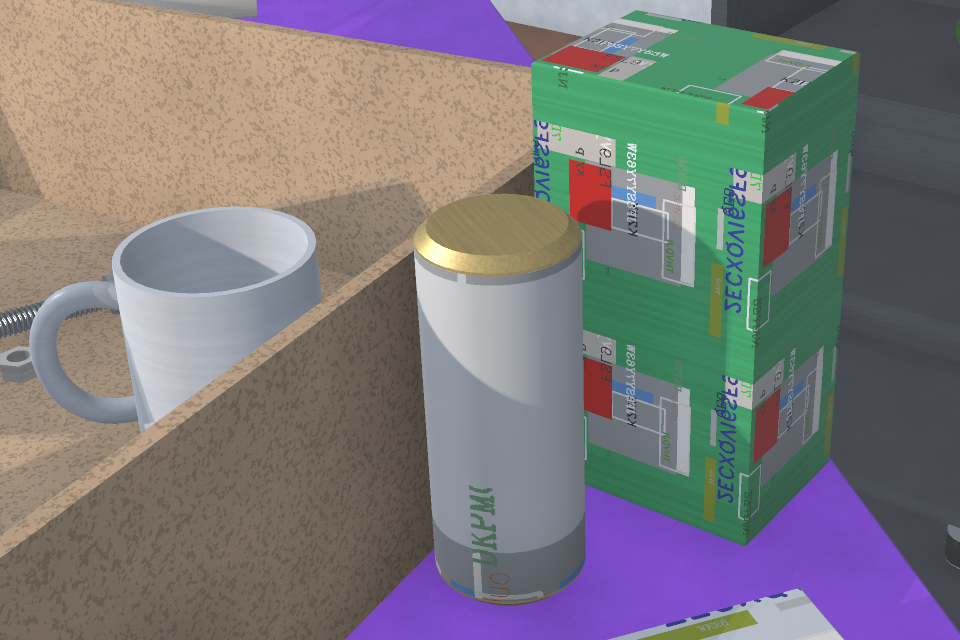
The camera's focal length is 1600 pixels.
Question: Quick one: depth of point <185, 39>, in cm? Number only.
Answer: 75.1

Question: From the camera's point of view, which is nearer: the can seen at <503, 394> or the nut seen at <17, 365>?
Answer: can

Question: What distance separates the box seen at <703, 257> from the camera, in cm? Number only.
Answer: 52.8

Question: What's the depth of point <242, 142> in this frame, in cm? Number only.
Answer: 76.1

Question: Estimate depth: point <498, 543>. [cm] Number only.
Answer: 53.0

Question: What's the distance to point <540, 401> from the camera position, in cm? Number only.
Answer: 50.7

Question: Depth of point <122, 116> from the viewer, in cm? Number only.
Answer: 79.6

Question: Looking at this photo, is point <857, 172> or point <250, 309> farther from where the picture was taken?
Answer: point <857, 172>

